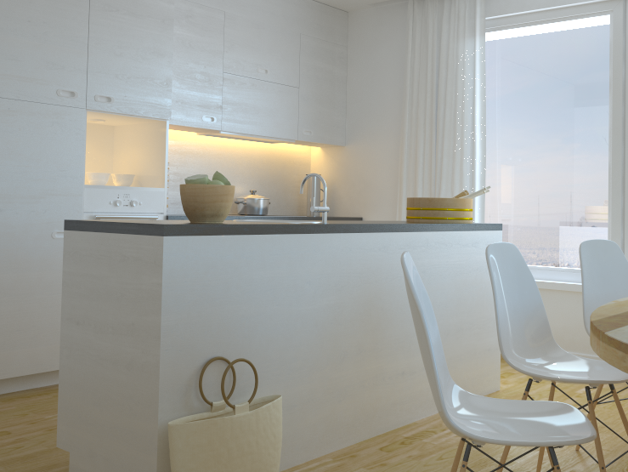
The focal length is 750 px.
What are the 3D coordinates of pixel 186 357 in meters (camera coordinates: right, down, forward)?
(-0.43, 0.41, 2.59)

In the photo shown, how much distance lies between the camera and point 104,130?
5.04m

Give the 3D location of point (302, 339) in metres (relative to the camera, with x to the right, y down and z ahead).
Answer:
(-0.04, 0.41, 3.03)

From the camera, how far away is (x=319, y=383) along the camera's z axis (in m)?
3.13

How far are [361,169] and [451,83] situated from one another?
3.61 ft

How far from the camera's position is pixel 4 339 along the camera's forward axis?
13.1ft

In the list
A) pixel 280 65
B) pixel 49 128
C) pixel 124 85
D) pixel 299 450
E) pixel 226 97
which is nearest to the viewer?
pixel 299 450

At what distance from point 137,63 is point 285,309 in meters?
2.26

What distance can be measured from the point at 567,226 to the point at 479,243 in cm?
139

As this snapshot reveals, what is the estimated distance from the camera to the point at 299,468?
3008 millimetres

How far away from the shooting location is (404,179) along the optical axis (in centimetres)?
589

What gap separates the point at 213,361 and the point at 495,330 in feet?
6.92

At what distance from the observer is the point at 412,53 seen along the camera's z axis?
584cm

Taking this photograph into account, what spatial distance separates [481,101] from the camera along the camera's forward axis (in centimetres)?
547

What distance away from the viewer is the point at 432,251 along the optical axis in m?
3.74

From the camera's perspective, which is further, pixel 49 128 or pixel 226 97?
pixel 226 97

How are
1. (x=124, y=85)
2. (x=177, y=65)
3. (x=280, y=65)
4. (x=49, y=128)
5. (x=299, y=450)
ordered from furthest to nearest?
(x=280, y=65) > (x=177, y=65) > (x=124, y=85) > (x=49, y=128) > (x=299, y=450)

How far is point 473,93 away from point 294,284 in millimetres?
3084

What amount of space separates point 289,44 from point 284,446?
3638 millimetres

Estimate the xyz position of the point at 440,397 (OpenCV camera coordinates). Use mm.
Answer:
(304, 386, 1823)

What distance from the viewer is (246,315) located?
9.18 feet

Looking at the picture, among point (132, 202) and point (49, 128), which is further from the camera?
point (132, 202)

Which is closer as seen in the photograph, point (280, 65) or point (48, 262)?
point (48, 262)
